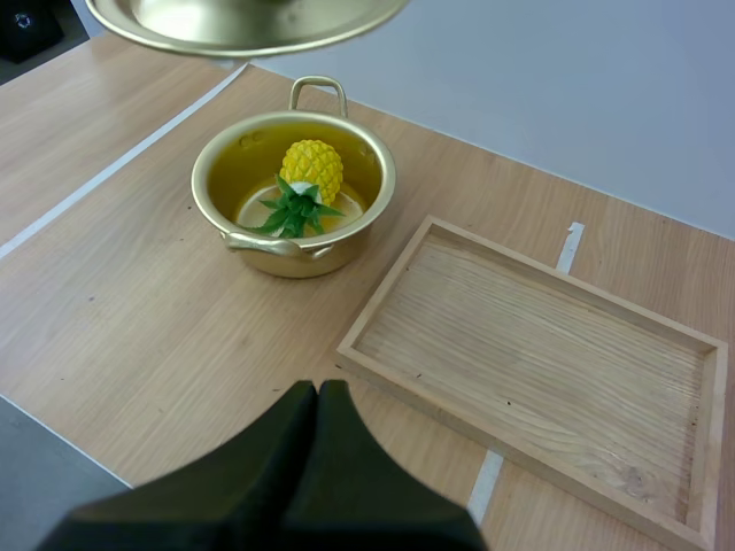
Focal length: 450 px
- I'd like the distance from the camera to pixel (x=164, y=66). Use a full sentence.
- From where the picture was taken, pixel (x=164, y=66) is about 569 mm away.
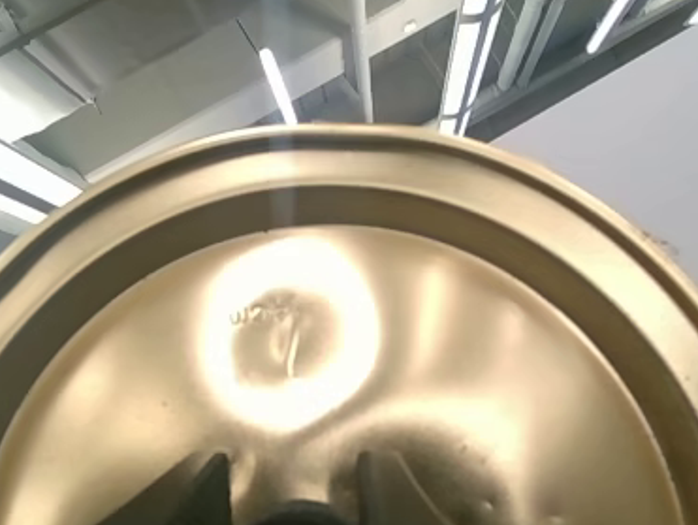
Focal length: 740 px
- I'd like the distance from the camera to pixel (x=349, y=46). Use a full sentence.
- From where the picture was taken, pixel (x=349, y=46) is about 3130 mm away.
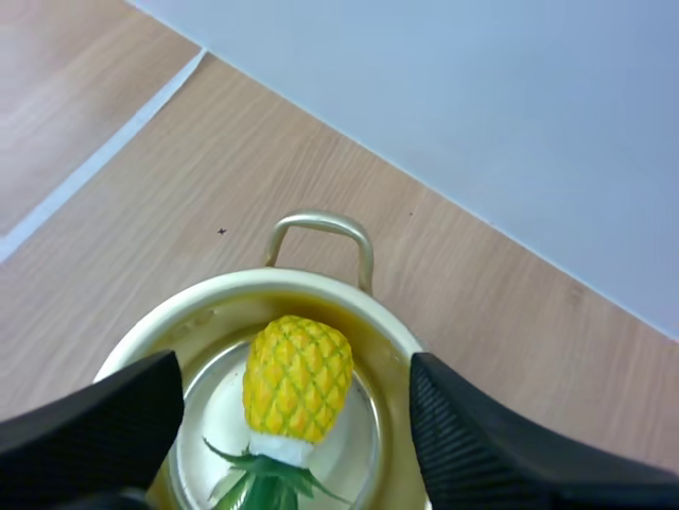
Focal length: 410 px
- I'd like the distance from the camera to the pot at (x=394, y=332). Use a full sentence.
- From where the picture was taken, the pot at (x=394, y=332) is about 195 mm away.
